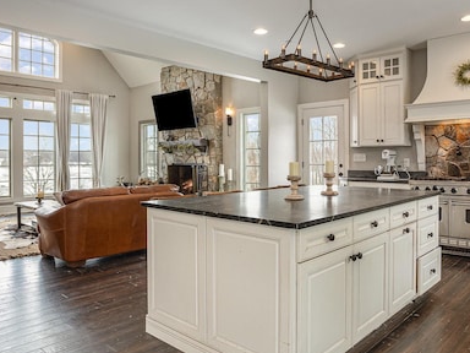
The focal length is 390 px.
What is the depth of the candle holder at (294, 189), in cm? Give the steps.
Edges: (294, 175), (294, 201)
True size ≈ 18.8 cm
Size in the image = 201 − 175 = 26 px
Depth = focal length × true size ÷ size in the image = 390 × 18.8 ÷ 26 = 282.0 cm
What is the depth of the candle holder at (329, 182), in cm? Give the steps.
Edges: (329, 171), (329, 196)
True size ≈ 20.0 cm
Size in the image = 196 − 171 = 25 px
Depth = focal length × true size ÷ size in the image = 390 × 20.0 ÷ 25 = 312.0 cm
